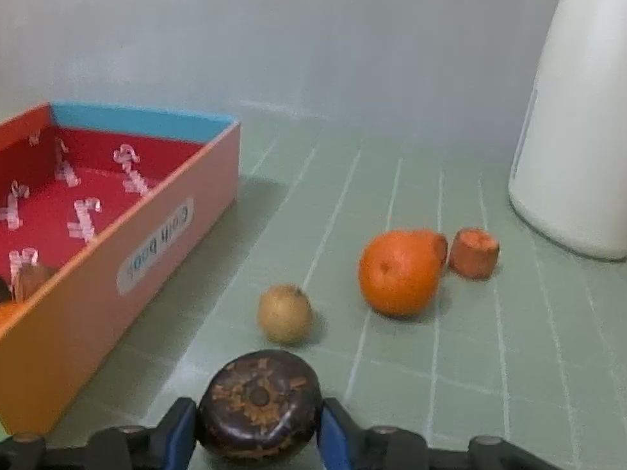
### Any idea how wide the orange fruit at column 398, row 267 is?
(a) 41 mm (b) 134 mm (c) 74 mm
a

### Which is nearer to us in this shot, the dark fruit at column 260, row 408 or the white jug?
(a) the white jug (b) the dark fruit
b

### Q: distance between the orange fruit at column 398, row 267 and the dark fruit at column 260, row 408?
(a) 542 mm (b) 123 mm (c) 258 mm (d) 1141 mm
b

### Report the depth value at the orange fruit at column 398, row 267.
(a) 220 mm (b) 318 mm
a

